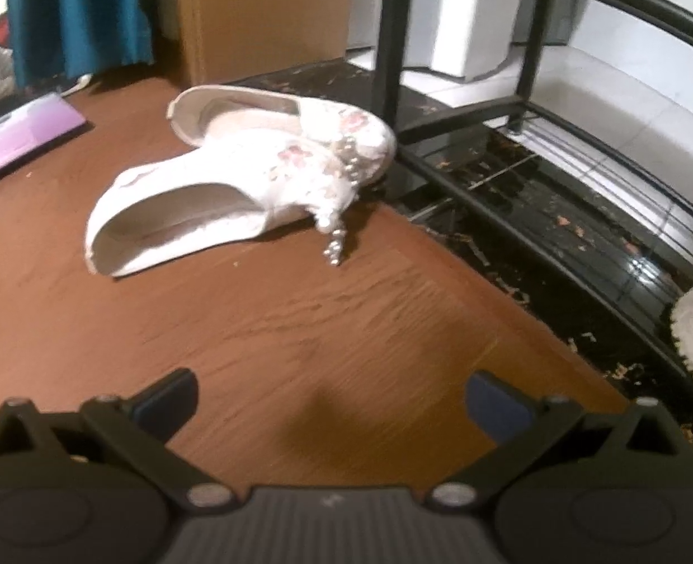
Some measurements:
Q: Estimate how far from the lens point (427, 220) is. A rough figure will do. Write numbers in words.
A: Fifteen inches
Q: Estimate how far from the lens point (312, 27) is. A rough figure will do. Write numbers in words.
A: Twenty-five inches
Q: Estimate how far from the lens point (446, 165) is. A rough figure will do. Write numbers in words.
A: Eighteen inches
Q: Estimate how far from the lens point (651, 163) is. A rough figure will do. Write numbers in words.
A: Twenty-three inches
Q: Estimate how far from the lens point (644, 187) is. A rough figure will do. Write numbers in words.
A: Twenty inches
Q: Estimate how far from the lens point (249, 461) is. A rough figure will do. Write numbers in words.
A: Nine inches
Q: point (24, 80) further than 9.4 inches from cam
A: Yes
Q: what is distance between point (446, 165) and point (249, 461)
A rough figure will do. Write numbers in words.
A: Fifteen inches
